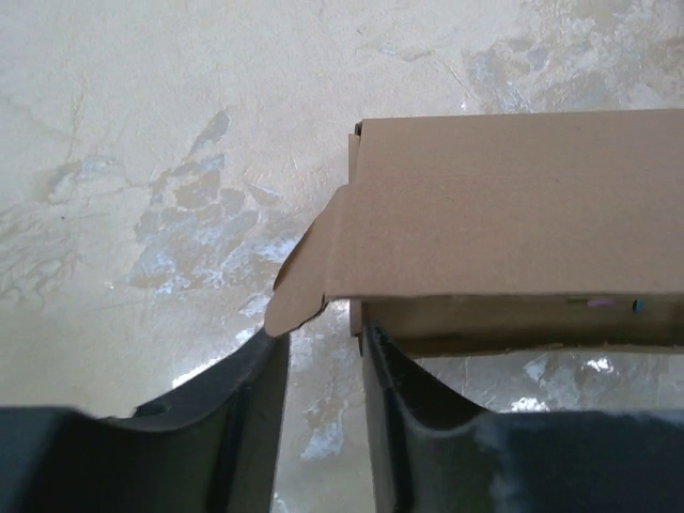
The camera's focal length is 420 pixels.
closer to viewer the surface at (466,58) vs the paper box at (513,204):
the paper box at (513,204)
